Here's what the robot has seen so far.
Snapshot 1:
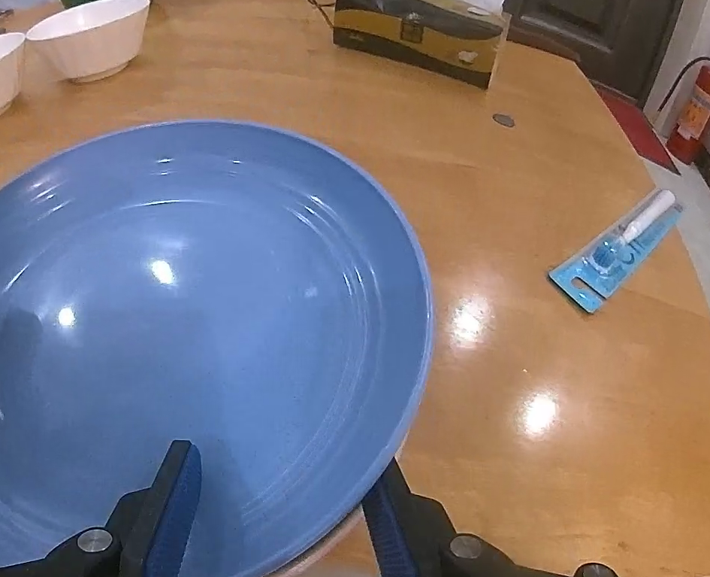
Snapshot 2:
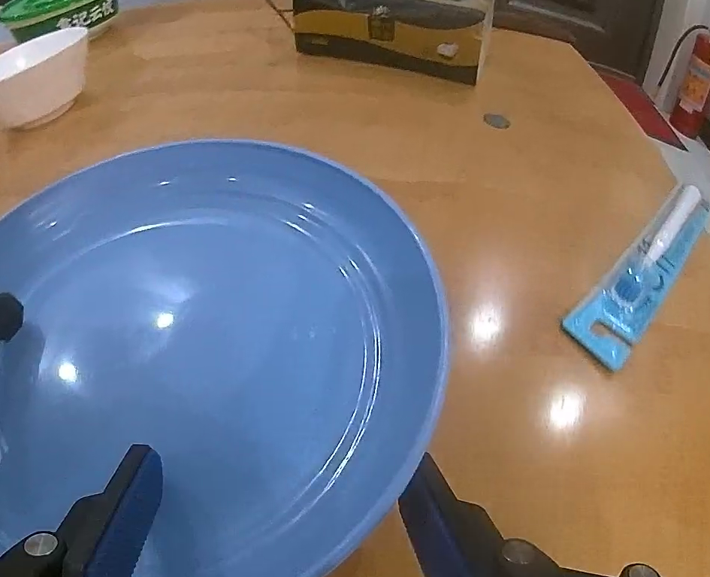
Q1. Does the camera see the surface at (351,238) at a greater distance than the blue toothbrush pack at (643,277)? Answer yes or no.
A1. No.

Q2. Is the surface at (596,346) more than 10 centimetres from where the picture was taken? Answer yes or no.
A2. Yes.

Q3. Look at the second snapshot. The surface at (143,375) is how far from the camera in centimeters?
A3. 14.9

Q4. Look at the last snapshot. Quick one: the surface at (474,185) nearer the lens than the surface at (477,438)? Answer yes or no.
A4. No.

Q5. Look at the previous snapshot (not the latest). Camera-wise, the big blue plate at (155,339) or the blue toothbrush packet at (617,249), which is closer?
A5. big blue plate

